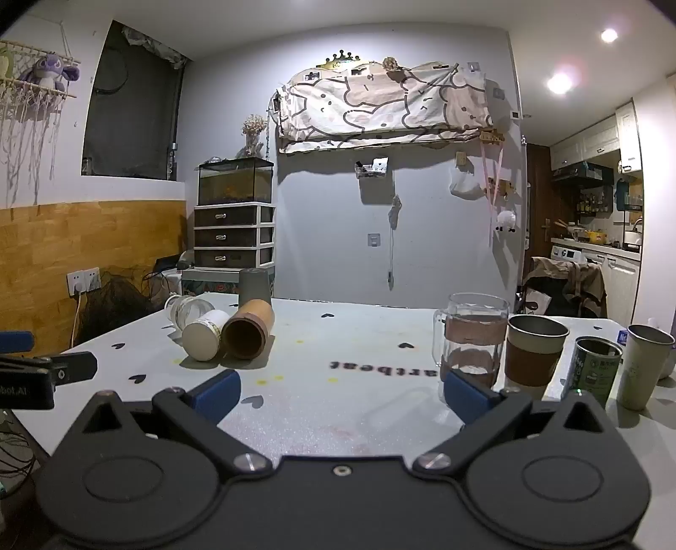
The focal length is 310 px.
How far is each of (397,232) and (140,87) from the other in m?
1.473

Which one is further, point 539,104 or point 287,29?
point 539,104

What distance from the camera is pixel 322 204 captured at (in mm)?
1336

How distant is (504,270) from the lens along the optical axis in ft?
3.980

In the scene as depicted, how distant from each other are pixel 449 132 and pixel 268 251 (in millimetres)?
934

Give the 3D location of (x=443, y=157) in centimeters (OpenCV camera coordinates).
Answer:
(41.0, -56.4, 117.2)

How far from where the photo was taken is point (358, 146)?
120.6cm

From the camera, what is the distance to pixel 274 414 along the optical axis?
325mm

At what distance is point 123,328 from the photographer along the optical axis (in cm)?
54.4

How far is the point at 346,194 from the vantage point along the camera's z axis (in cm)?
130.3

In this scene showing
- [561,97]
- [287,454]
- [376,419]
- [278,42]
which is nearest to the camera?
[287,454]

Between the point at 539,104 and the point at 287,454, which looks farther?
the point at 539,104

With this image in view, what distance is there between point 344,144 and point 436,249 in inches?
23.13

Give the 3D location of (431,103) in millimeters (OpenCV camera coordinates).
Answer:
(361, -792, 1104)

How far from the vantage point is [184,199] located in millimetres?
1471

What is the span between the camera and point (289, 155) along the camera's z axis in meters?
1.293

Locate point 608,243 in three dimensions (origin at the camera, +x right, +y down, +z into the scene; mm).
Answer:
(2410, -457, 2098)

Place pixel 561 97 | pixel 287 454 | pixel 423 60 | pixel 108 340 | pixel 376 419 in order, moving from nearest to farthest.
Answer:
pixel 287 454 < pixel 376 419 < pixel 108 340 < pixel 423 60 < pixel 561 97

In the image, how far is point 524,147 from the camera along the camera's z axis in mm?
1089

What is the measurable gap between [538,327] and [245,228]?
1.118 m

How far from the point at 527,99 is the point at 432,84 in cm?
124.1

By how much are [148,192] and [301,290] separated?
2.887ft

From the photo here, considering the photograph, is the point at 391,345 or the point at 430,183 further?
the point at 430,183
